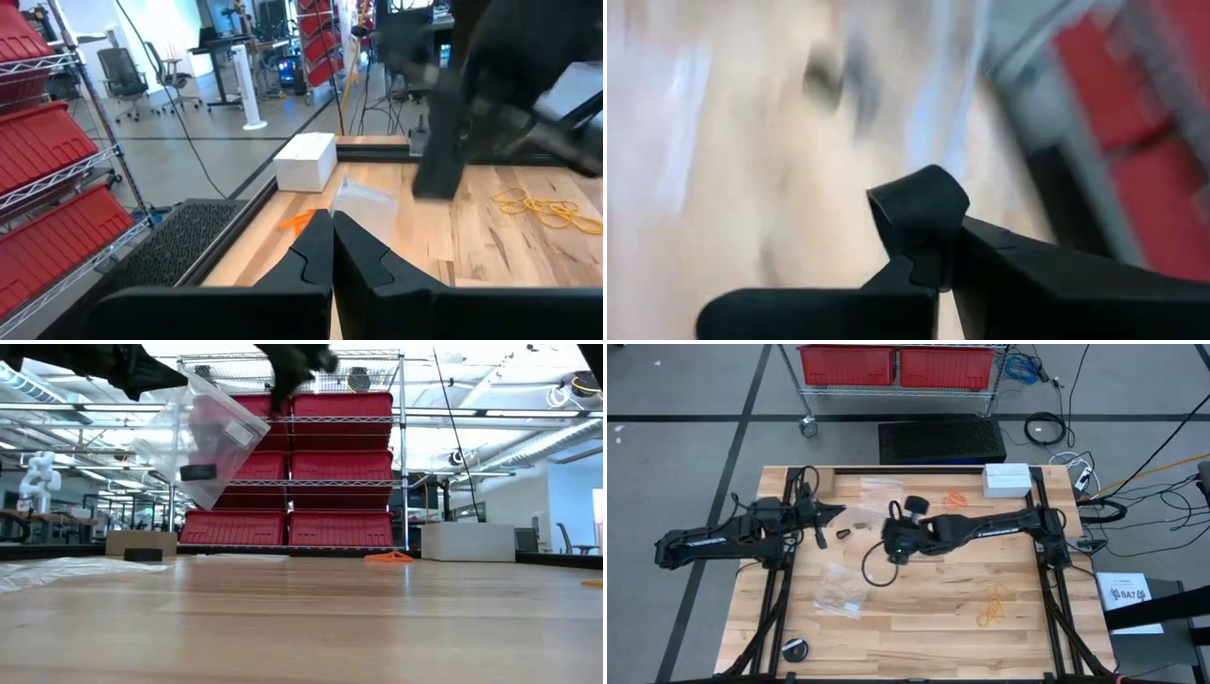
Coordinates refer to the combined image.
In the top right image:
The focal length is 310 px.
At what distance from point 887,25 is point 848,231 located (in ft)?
0.956

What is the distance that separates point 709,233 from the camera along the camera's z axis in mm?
254

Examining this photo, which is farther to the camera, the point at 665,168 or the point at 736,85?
the point at 736,85

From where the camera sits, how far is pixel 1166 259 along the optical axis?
3.325ft

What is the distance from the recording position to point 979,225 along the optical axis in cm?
8.9

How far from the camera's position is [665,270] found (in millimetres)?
234

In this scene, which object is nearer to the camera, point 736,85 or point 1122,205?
point 736,85

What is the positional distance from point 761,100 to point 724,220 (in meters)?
0.125

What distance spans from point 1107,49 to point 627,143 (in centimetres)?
139.0

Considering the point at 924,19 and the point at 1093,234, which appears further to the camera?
the point at 1093,234

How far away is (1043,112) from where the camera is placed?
1.655 meters

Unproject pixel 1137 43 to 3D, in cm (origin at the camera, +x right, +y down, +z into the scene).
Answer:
(80.1, -44.8, 106.2)

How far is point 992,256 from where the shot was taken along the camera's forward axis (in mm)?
67

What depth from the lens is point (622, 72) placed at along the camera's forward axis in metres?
0.264

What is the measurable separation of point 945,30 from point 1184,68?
0.877m

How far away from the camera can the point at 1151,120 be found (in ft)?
3.471

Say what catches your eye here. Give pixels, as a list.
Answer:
- black rubber band (918,204)

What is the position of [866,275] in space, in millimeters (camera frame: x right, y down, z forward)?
(-43, 103, 301)
